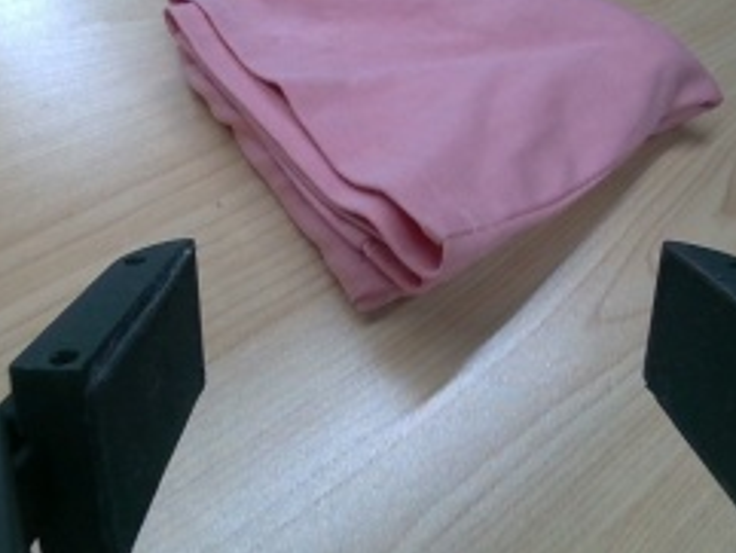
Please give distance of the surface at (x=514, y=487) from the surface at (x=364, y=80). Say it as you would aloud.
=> Fourteen centimetres
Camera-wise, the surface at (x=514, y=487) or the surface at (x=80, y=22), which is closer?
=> The surface at (x=514, y=487)
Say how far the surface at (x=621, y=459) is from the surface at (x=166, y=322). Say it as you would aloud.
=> Thirteen centimetres
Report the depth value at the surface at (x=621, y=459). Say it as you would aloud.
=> Seventeen centimetres
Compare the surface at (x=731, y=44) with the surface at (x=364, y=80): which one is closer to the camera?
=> The surface at (x=364, y=80)
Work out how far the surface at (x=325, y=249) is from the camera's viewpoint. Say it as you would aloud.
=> Twenty centimetres
